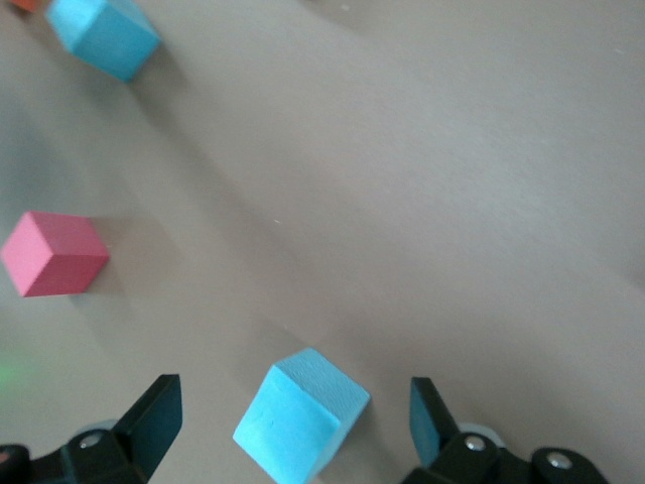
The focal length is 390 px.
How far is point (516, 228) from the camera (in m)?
0.259
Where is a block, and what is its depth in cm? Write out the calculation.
Location: (298, 418)
Edges: (259, 465), (338, 368)
Apparent span = √((338 - 259)² + (465 - 368)²) = 125 px
Physical span ≈ 8.4 cm
Distance = focal length · physical span / apparent span = 390 · 8.4 / 125 = 26.2 cm
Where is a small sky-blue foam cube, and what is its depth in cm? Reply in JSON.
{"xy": [111, 34], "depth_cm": 37.3}
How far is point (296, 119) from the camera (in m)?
0.332
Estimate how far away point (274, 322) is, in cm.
32.7
